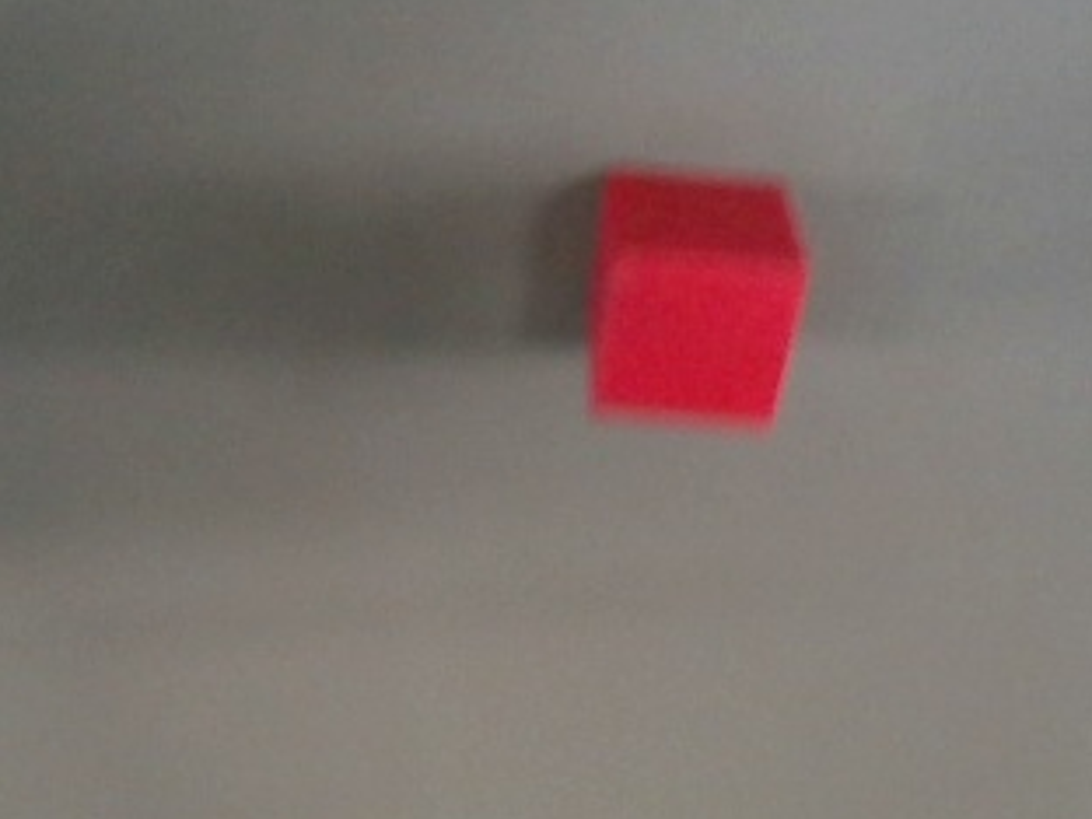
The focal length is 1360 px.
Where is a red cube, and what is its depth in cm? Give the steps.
Pixel: (701, 257)
Edge pixels: (690, 418), (708, 177)
Size in pixels = sqrt((708 - 690)^2 + (418 - 177)^2) = 242 px
Actual size ≈ 4.5 cm
Depth = focal length * actual size / size in pixels = 1360 * 4.5 / 242 = 25.3 cm
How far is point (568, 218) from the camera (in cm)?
26.2
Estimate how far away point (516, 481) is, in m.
0.300
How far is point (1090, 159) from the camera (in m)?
0.249
